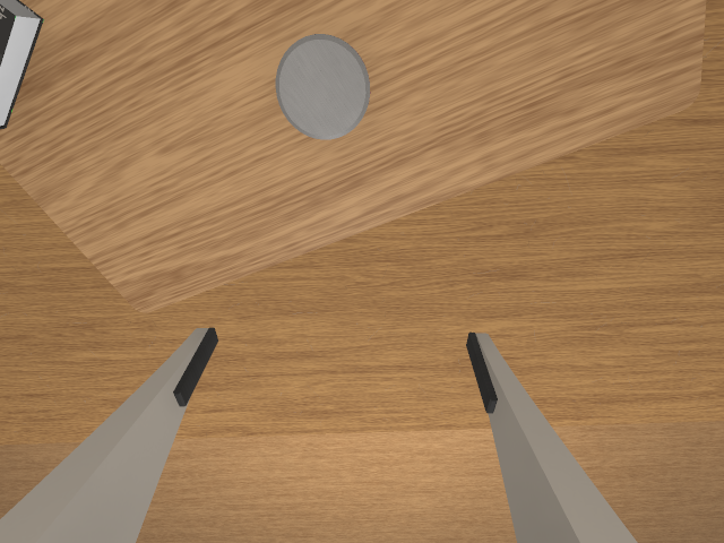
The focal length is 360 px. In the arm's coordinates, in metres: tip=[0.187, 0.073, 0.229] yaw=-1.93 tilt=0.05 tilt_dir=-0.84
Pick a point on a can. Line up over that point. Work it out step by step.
Can: pixel (322, 86)
Where the gripper would land: (355, 153)
Error right in the picture ~ -0.027 m
Error up in the picture ~ 0.066 m
Picture right, in the arm's axes = (cos(yaw), sin(yaw)) = (cos(-1.93), sin(-1.93)) = (-0.352, -0.936)
Picture up, in the arm's axes = (-sin(yaw), cos(yaw)) = (0.936, -0.352)
Move = error right * picture right + error up * picture up = -0.027 * (-0.352, -0.936) + 0.066 * (0.936, -0.352) = (0.071, 0.002) m
Target = tip + move = (0.187, 0.073) + (0.071, 0.002) = (0.258, 0.075) m
Distance to move = sqrt(0.071**2 + 0.002**2) = 0.071 m
Lined up before moving (within 0.02 m)? 0.071 >= 0.02, so no
